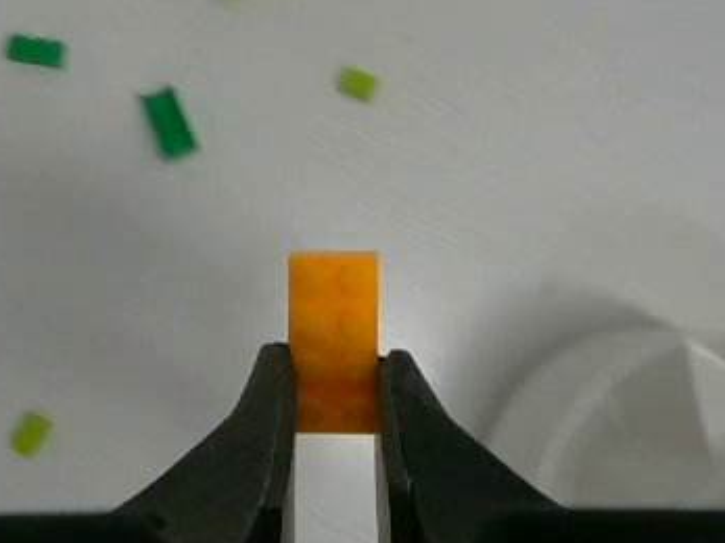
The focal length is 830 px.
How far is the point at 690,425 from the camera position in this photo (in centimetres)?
30.3

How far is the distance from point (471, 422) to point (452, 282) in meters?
0.064

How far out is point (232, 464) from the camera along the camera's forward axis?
9.0 centimetres

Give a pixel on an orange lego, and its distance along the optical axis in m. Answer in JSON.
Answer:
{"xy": [335, 301], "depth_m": 0.143}

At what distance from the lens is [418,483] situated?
0.084m

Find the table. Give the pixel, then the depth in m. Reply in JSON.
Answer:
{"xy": [675, 44], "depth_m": 0.399}

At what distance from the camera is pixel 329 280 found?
14.3cm

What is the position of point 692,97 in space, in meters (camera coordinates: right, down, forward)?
(0.162, -0.086, 0.400)

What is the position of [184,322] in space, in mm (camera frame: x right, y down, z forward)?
(-78, 22, 363)

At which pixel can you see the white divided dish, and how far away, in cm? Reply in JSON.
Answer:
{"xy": [617, 360], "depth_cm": 29.5}

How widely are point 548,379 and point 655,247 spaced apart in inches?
3.98

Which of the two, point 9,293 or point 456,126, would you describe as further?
point 456,126

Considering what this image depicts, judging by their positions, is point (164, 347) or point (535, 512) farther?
point (164, 347)

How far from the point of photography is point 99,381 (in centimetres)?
35.7

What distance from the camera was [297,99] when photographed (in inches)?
14.70

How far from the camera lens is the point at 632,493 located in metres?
0.307

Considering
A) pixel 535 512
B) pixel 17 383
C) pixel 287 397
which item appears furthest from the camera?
pixel 17 383

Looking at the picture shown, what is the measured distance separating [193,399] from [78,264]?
7.8cm

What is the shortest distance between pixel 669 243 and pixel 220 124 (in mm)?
220

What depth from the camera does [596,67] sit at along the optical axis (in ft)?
1.290
